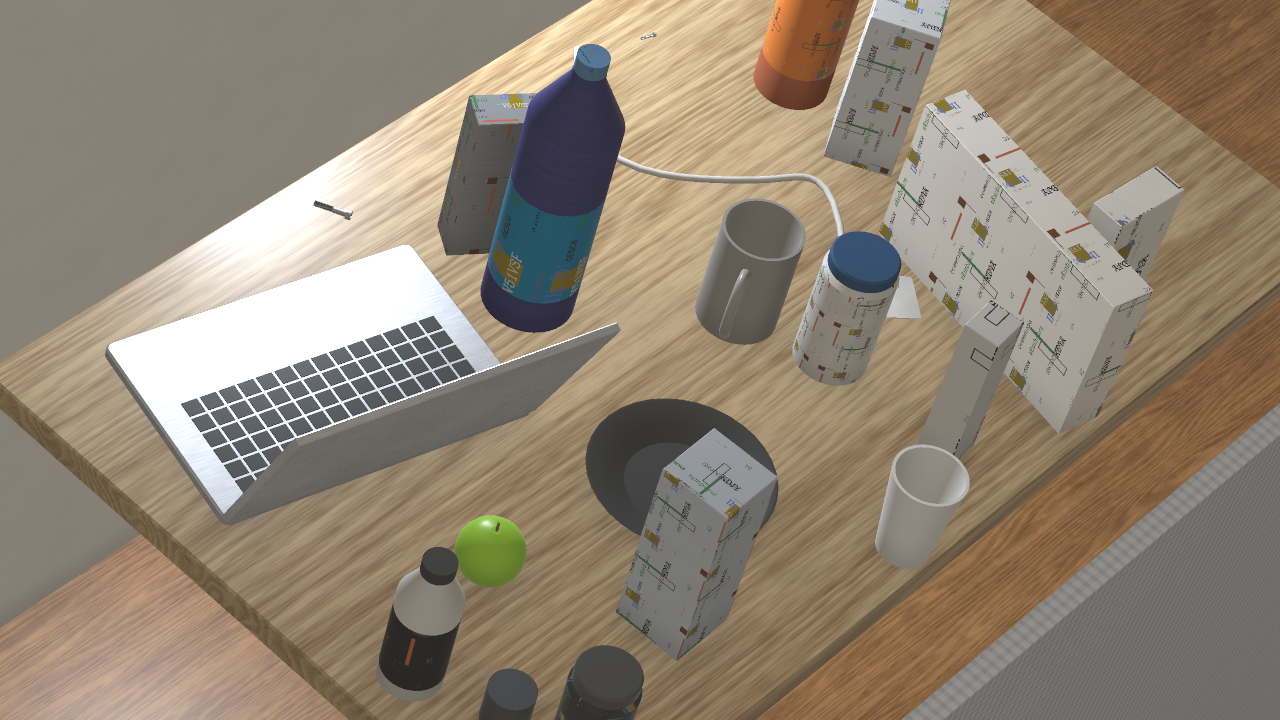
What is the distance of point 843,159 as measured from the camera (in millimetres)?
3832

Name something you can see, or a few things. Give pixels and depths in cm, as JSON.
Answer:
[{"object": "mug", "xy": [750, 271], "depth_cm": 357.3}, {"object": "cylinder", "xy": [509, 696], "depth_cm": 326.4}]

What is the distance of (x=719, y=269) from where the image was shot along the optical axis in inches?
141.56

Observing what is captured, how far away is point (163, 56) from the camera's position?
11.736 ft

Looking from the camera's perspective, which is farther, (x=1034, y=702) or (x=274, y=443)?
(x=274, y=443)

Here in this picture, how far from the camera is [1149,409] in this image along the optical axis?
462.2 centimetres

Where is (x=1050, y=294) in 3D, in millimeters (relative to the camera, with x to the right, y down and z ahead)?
(375, -60, 3593)

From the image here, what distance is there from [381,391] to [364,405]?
0.02 meters

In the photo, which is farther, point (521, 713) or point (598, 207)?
point (598, 207)

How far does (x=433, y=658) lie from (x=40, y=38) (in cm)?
64.3

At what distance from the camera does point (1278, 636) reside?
143.62 inches

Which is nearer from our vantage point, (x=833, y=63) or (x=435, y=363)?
(x=435, y=363)

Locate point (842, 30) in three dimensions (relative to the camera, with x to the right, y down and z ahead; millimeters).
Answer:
(196, -318, 3806)

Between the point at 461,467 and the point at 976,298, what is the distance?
540mm

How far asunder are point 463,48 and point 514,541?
83.7 cm

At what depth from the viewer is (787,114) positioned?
3865 millimetres

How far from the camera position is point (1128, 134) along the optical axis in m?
3.95

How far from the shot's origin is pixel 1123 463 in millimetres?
4555
